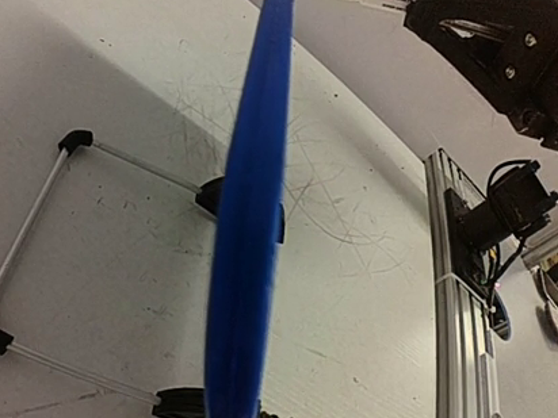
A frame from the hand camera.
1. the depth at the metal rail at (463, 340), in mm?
467 mm
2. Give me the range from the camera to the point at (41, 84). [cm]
29 cm
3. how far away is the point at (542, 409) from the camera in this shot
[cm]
53 cm
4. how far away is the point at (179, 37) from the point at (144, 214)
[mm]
246 mm
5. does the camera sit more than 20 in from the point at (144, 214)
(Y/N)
N
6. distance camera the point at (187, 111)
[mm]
389 mm
